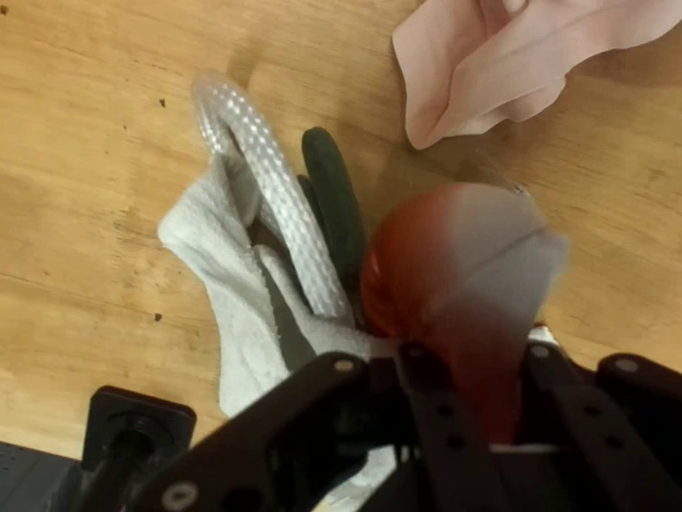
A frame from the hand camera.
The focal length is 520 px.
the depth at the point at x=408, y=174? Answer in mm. 310
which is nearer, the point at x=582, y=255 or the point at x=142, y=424 point at x=582, y=255
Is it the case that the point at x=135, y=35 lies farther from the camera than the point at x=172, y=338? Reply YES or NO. NO.
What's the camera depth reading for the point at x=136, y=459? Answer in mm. 372
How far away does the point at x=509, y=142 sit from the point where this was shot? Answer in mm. 299
